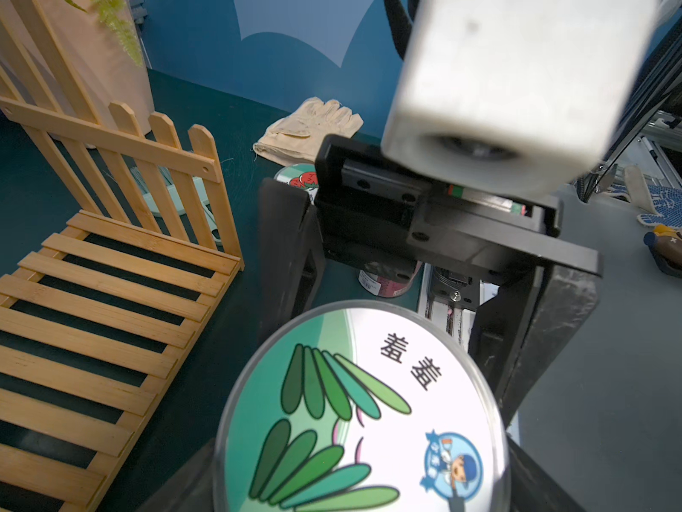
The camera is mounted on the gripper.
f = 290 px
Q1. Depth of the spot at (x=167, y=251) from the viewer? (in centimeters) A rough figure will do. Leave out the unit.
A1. 36

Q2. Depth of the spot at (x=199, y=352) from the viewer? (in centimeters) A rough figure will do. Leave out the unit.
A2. 30

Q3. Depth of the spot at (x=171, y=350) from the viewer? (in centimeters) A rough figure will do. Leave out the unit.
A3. 28

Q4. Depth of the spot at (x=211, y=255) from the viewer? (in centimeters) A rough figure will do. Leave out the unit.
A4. 36

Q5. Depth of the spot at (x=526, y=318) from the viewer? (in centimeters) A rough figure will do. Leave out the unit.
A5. 11

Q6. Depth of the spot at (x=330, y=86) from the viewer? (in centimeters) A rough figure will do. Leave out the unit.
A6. 62

